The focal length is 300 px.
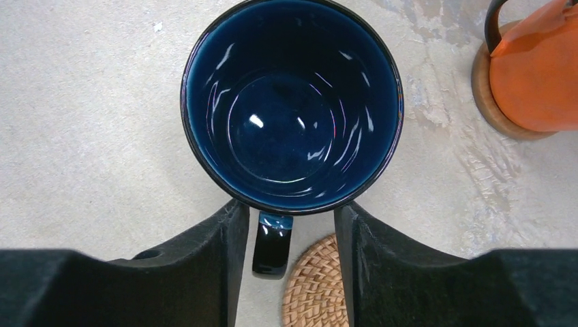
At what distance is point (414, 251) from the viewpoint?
0.076m

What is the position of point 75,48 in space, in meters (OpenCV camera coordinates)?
(-0.139, -0.076, 0.185)

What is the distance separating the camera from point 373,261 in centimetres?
7.6

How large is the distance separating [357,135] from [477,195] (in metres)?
0.142

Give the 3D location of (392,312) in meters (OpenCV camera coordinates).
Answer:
(0.021, 0.031, 0.063)

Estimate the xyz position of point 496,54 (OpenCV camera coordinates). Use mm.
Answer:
(138, -77, 199)

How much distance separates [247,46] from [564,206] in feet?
0.868

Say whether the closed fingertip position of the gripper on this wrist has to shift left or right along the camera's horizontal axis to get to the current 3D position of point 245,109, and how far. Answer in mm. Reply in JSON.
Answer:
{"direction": "left", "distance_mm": 23}

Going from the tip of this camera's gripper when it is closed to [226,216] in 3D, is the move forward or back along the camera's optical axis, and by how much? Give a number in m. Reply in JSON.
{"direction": "back", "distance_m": 0.042}

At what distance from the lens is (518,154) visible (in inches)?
8.79

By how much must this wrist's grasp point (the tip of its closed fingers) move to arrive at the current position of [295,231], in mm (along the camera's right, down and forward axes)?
(2, 28, 51)

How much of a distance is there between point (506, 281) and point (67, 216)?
0.224 meters

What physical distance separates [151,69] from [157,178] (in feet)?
0.232

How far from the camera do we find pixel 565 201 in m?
0.228

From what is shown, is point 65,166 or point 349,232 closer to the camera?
point 349,232

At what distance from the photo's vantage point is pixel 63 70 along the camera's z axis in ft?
0.603

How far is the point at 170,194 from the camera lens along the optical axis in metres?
0.191

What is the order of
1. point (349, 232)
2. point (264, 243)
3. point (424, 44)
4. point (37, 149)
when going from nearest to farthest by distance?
point (349, 232), point (264, 243), point (37, 149), point (424, 44)

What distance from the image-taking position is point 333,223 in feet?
0.669

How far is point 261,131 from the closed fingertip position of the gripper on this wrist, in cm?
3.7

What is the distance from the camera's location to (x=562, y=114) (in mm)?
173

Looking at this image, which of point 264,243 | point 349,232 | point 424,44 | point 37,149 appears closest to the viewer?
point 349,232

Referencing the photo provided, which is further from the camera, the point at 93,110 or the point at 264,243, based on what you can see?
the point at 93,110

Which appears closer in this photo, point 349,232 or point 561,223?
point 349,232

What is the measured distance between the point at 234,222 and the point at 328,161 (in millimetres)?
60

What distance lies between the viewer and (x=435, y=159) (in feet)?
0.703
